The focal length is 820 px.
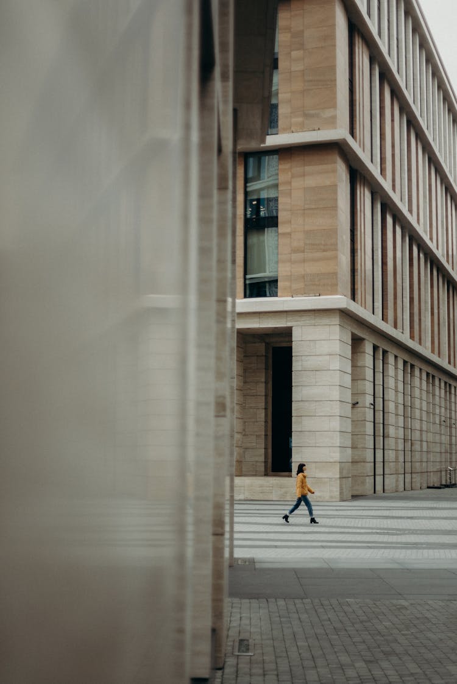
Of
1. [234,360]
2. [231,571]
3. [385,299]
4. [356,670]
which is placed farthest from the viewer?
[385,299]

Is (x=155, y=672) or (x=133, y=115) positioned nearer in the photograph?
(x=133, y=115)

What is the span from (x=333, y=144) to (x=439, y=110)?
87.2 ft

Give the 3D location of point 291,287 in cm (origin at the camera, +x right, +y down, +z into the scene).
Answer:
(249, -216, 3222)

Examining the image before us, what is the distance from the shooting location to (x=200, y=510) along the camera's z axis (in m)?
4.36

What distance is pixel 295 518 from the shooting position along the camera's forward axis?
21.8 m

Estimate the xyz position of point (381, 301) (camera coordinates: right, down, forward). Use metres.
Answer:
(7.03, -1.85, 37.59)

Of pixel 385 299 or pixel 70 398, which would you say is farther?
pixel 385 299

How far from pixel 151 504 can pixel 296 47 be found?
112 feet

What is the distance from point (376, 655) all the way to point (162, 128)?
20.5 feet

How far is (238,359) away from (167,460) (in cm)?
3292

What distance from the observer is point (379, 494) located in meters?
35.2

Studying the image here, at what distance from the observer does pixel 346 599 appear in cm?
969

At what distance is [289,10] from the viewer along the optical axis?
33.4 meters

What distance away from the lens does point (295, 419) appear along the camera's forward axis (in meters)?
30.8

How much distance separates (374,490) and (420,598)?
85.6ft

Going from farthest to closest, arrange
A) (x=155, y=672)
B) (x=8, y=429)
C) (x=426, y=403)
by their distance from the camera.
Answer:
1. (x=426, y=403)
2. (x=155, y=672)
3. (x=8, y=429)

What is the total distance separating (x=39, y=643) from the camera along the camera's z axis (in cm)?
66

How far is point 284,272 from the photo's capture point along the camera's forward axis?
3244cm

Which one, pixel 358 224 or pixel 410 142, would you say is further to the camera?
pixel 410 142

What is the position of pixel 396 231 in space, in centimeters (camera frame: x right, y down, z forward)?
(849, -561, 4128)

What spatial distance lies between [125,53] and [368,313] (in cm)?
3361

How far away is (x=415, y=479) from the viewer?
43312 mm
